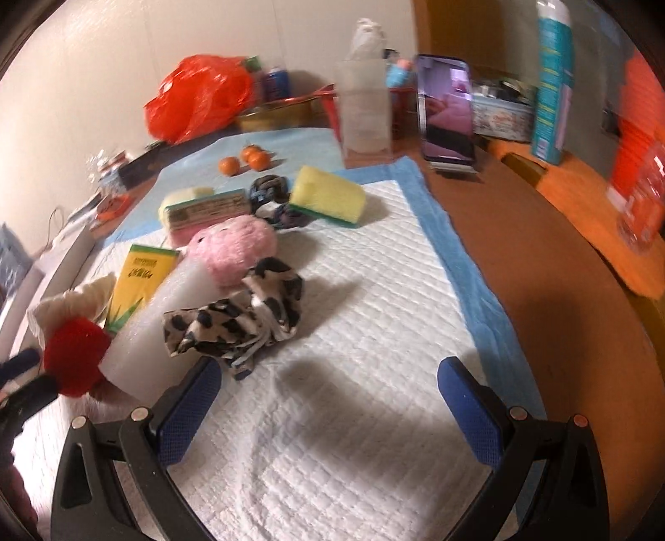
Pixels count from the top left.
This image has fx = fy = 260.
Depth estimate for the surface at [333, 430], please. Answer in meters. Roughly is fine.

Approximately 0.11 m.

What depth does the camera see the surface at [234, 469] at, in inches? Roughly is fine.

Approximately 4 in.

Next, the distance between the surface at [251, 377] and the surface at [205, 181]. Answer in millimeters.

Approximately 363 mm.

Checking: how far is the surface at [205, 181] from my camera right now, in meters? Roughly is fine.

Approximately 0.38 m.

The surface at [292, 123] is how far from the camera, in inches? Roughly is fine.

Approximately 18 in.

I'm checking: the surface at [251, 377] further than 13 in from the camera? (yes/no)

No.

